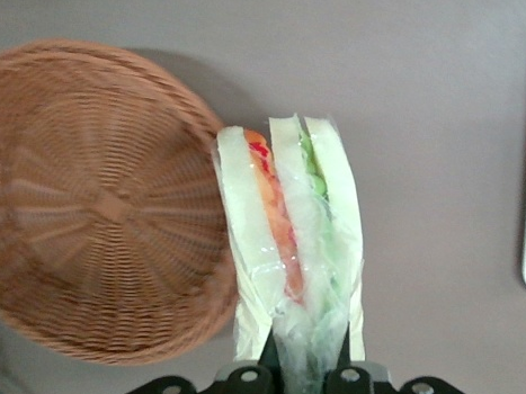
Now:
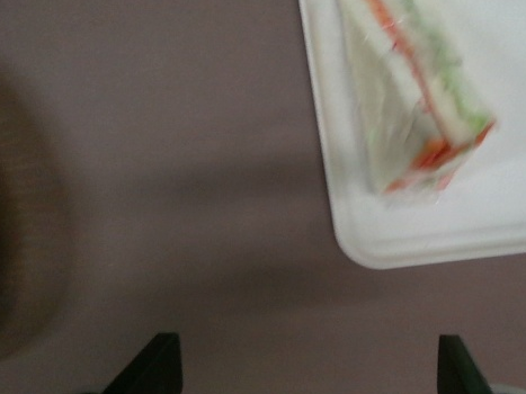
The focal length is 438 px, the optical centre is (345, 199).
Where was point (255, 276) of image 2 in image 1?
[446, 292]
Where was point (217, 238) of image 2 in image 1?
[424, 260]
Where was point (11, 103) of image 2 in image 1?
hidden
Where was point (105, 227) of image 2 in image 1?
hidden
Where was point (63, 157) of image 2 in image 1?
hidden
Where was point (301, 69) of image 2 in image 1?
[524, 140]
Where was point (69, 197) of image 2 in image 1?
hidden
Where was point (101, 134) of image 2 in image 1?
hidden
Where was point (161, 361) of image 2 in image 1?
on the gripper
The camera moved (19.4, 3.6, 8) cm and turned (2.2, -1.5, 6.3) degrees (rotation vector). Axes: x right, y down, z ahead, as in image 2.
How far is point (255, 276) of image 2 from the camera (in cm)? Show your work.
Same point in image 1: (446, 292)
Lens distortion: small
With the camera's turn undone = (446, 292) rotated by (-2.2, 1.5, -6.3) degrees = (470, 298)
Shift in x = 470 - 255 = 215 px
Pixels from centre = 470 - 345 = 125 px
Depth = (focal length * move right - pixels from centre * move ahead) / shift = (438 * 19.4 - 125 * 8) / 215 = (8497.2 - 1000) / 215 = 7497.2 / 215 = 34.9 cm
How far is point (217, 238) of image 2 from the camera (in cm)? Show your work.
Same point in image 1: (424, 260)
Lens distortion: small
With the camera's turn undone = (424, 260) rotated by (-2.2, 1.5, -6.3) degrees = (444, 268)
Shift in x = 444 - 217 = 227 px
Pixels from centre = 444 - 345 = 99 px
Depth = (focal length * move right - pixels from centre * move ahead) / shift = (438 * 19.4 - 99 * 8) / 227 = (8497.2 - 792) / 227 = 7705.2 / 227 = 33.9 cm
